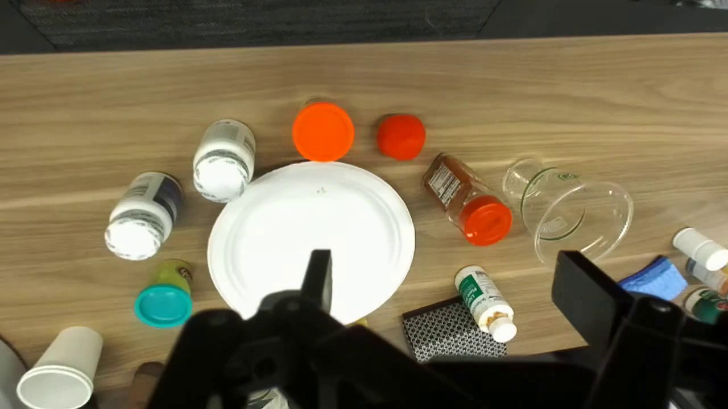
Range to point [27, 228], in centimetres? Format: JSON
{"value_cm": 38.9}
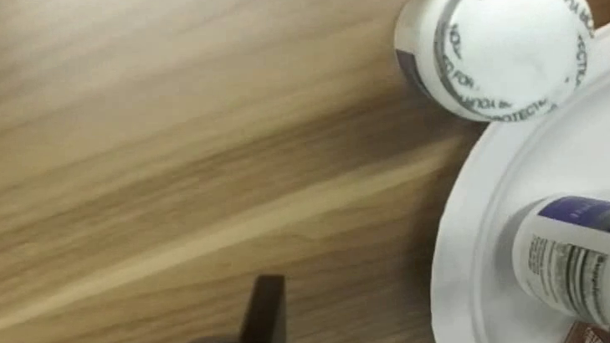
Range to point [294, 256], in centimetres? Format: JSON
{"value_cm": 26.2}
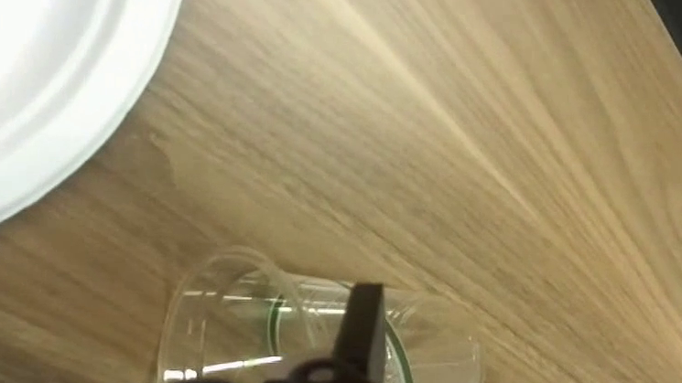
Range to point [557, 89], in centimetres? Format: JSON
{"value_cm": 32.6}
